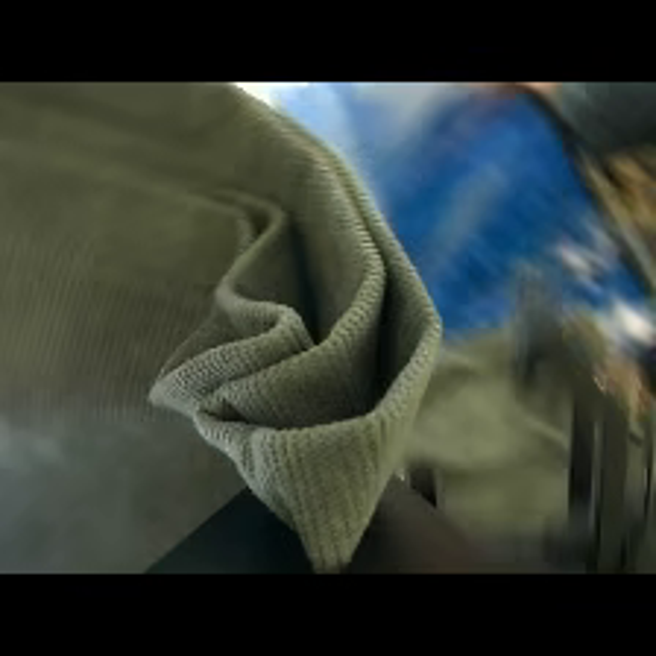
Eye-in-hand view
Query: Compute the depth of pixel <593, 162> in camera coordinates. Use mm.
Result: 1068 millimeters
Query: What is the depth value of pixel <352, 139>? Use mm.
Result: 799 millimeters
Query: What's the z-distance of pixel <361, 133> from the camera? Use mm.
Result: 811 millimeters
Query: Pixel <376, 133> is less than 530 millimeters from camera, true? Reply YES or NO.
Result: NO
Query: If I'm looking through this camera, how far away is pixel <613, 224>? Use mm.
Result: 1012 millimeters
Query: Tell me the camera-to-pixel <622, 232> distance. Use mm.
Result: 1013 millimeters
